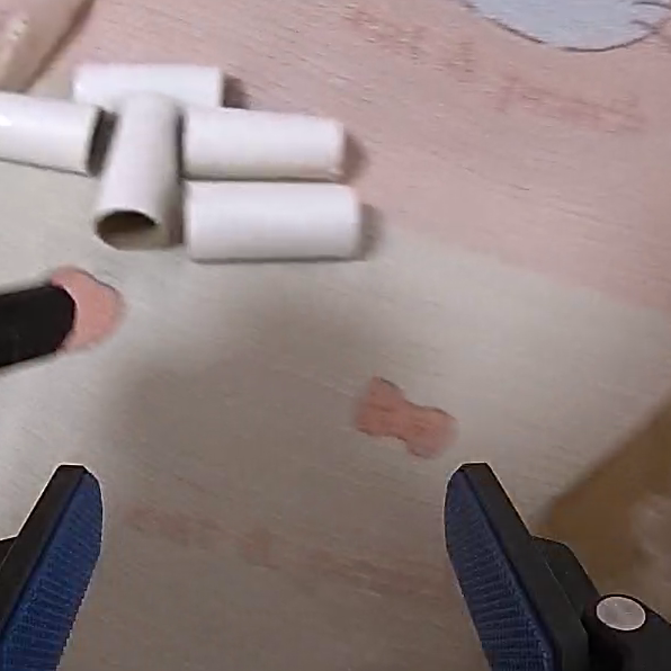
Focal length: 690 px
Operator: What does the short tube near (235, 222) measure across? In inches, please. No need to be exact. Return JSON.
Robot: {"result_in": 2}
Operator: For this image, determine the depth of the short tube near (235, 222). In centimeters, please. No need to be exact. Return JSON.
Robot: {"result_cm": 39}
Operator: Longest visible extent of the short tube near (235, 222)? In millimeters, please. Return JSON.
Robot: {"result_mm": 101}
